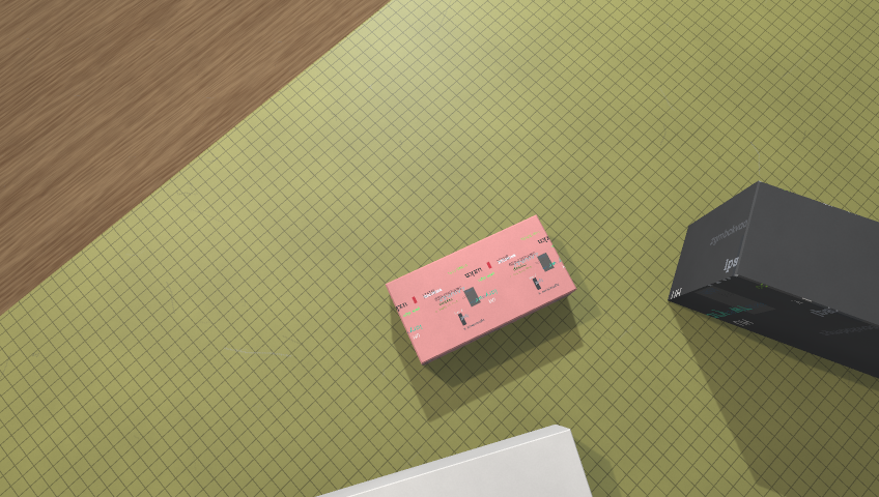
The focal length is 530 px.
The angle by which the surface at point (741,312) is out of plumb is 0 deg.
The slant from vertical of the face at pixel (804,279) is 90 deg.
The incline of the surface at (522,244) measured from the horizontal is 0 deg.
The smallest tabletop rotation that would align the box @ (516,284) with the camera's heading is 64 deg.
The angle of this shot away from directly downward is 15 deg.
